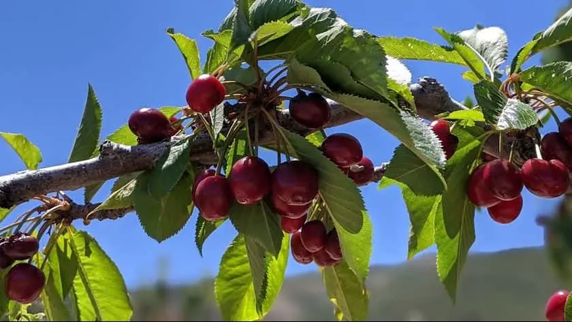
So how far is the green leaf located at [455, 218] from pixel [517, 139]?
about 56 millimetres
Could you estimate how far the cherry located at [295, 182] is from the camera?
about 488 millimetres
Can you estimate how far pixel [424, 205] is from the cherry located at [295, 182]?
about 107 millimetres
